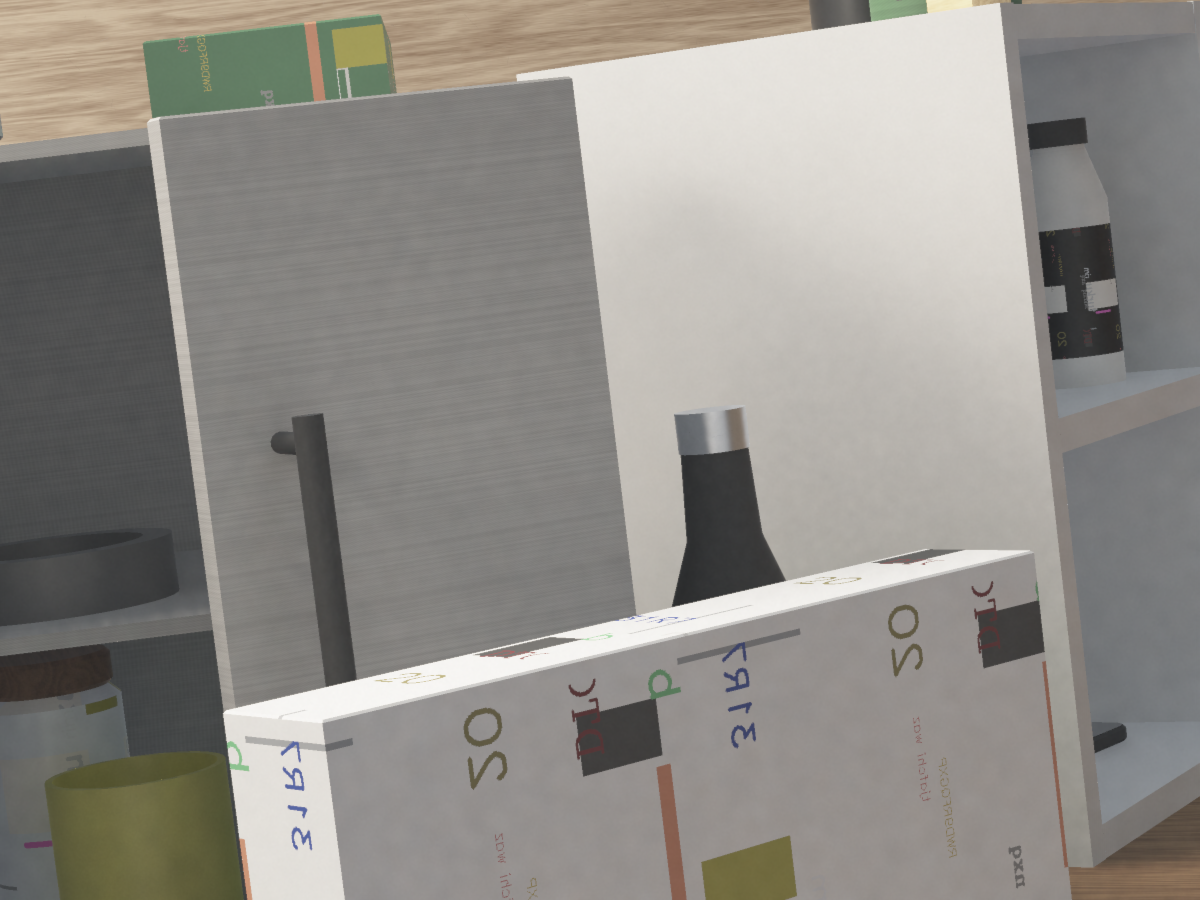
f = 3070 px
Operator: Answer this for the image: the bottle at x=1076, y=257 closer to the camera than the box at x=270, y=66? (Y/N)
Robot: N
Operator: Tell me the distance from the viewpoint to the point at x=353, y=221.
Robot: 108.3 cm
Operator: Please determine how far apart the box at x=270, y=66 and the bottle at x=1076, y=257 are.
Robot: 51.5 cm
